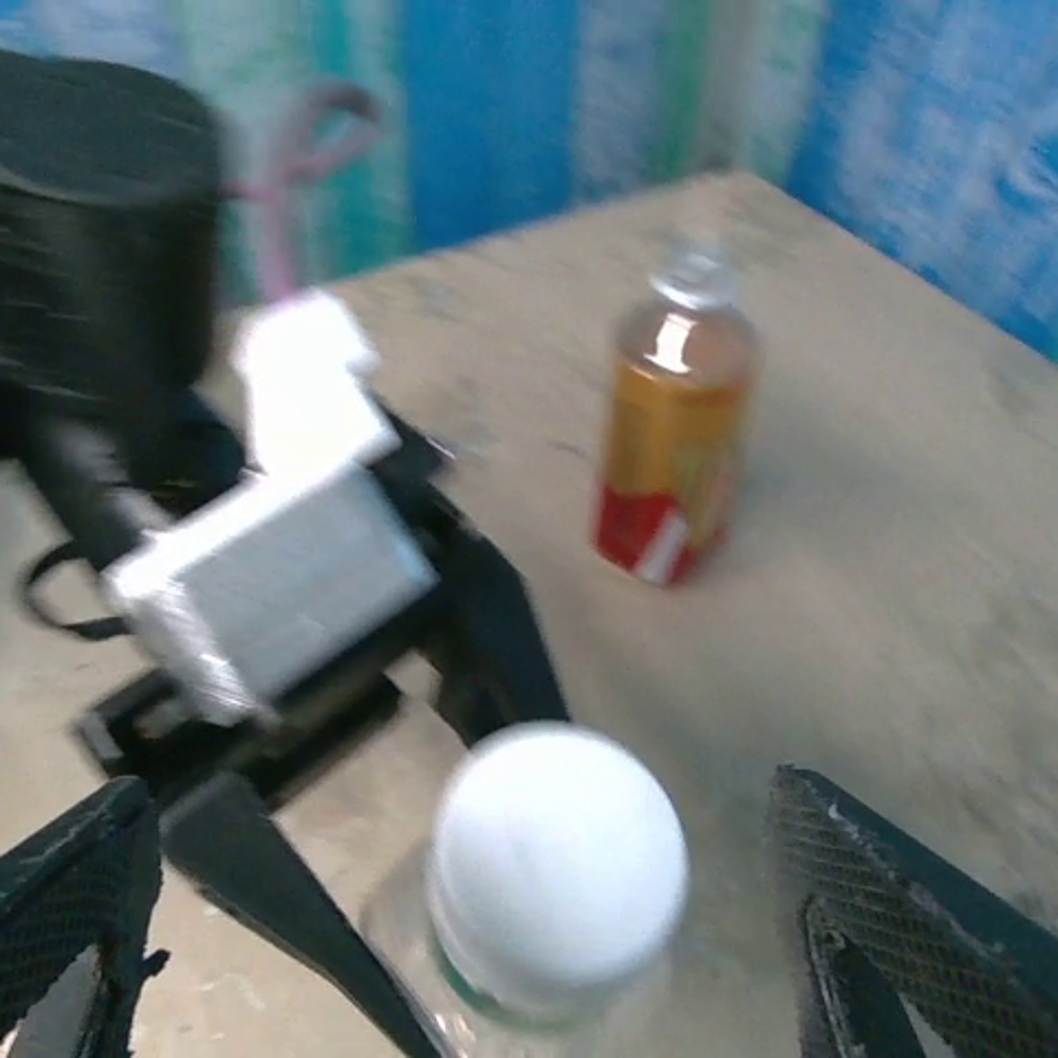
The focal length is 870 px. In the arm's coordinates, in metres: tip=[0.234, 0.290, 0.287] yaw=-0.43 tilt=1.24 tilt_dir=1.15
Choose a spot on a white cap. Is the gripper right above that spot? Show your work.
White cap: pixel (560, 860)
Where the gripper would land: (472, 928)
Gap right in the image ~ 0.013 m
Gap up in the image ~ 0.009 m
Image right, in the arm's axes = (cos(yaw), sin(yaw)) = (cos(-0.43), sin(-0.43)) = (0.909, -0.417)
Image up, in the arm's axes = (-sin(yaw), cos(yaw)) = (0.417, 0.909)
Move = gap right * image right + gap up * image up = 0.013 * (0.909, -0.417) + 0.009 * (0.417, 0.909) = (0.016, 0.003) m
Goal = tip + move = (0.234, 0.290) + (0.016, 0.003) = (0.250, 0.293) m
Distance to move = sqrt(0.016**2 + 0.003**2) = 0.016 m
Lined up (within 0.02 m)? 0.016 < 0.02, so yes
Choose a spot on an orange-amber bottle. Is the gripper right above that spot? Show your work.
Orange-amber bottle: pixel (686, 347)
Where the gripper would land: (472, 928)
Gap right in the image ~ 0.092 m
Gap up in the image ~ 0.269 m
Image right, in the arm's axes = (cos(yaw), sin(yaw)) = (cos(-0.43), sin(-0.43)) = (0.909, -0.417)
Image up, in the arm's axes = (-sin(yaw), cos(yaw)) = (0.417, 0.909)
Move = gap right * image right + gap up * image up = 0.092 * (0.909, -0.417) + 0.269 * (0.417, 0.909) = (0.196, 0.206) m
Goal = tip + move = (0.234, 0.290) + (0.196, 0.206) = (0.430, 0.496) m
Distance to move = sqrt(0.196**2 + 0.206**2) = 0.284 m
Lined up (within 0.02 m)? 0.284 >= 0.02, so no
